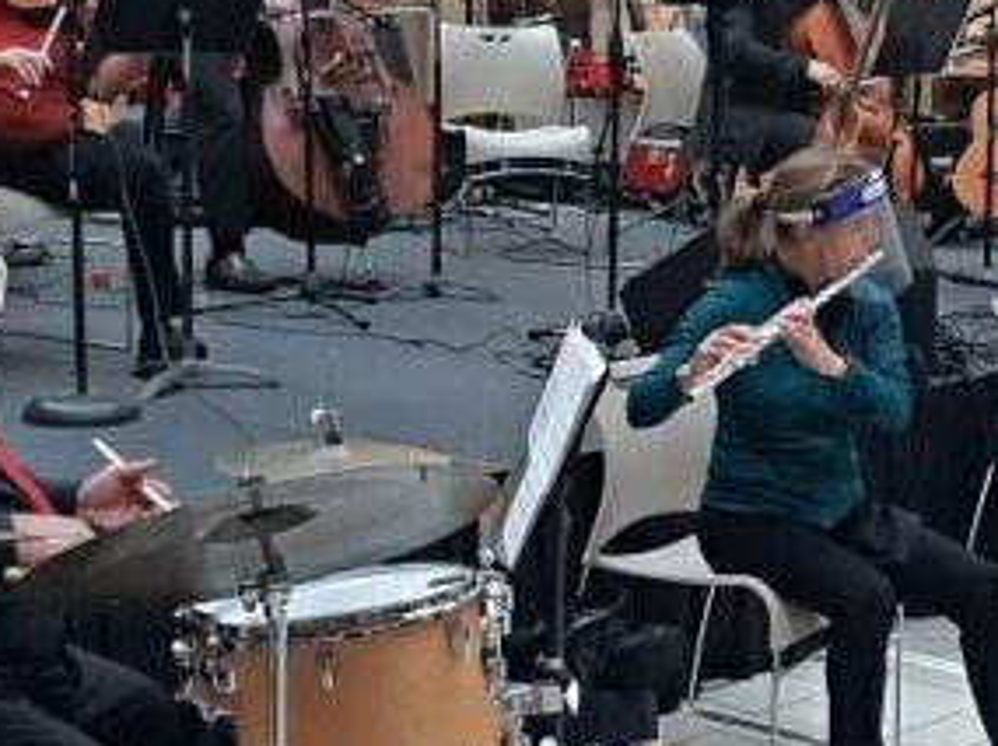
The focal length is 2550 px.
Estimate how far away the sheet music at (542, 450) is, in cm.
395.7
